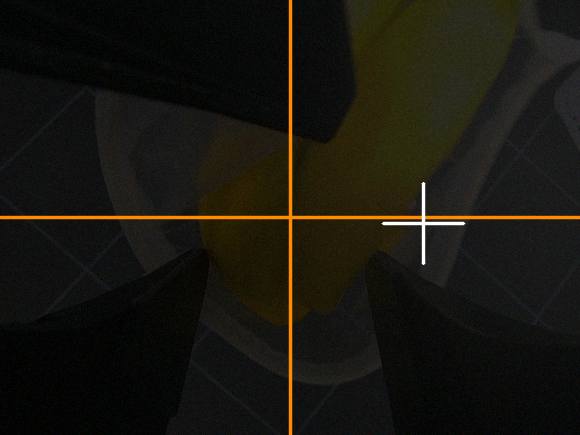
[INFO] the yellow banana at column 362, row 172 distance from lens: 4 inches
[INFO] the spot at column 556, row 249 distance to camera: 13 inches
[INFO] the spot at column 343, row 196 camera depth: 4 inches
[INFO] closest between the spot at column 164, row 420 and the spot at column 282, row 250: the spot at column 164, row 420
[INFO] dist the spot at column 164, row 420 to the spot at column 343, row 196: 3 inches
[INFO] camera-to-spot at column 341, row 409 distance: 11 inches
